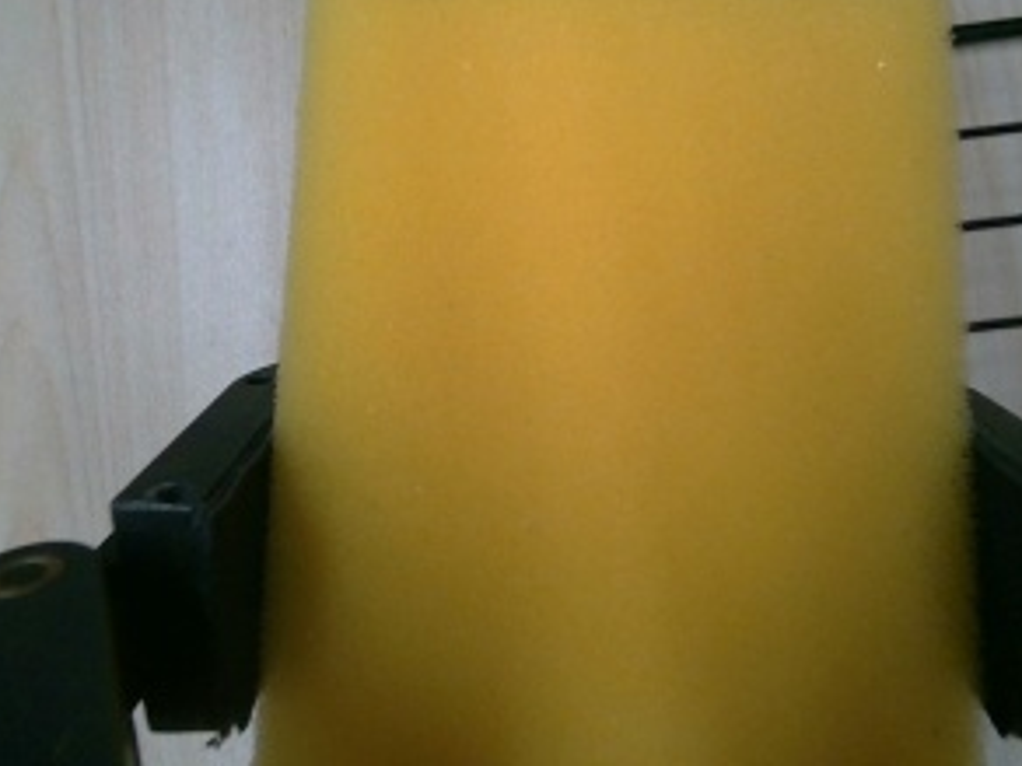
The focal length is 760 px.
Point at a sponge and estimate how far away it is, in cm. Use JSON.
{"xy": [617, 362], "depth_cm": 7.1}
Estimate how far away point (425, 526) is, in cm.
7.0
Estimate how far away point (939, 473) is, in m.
0.072
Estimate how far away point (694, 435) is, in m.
0.070
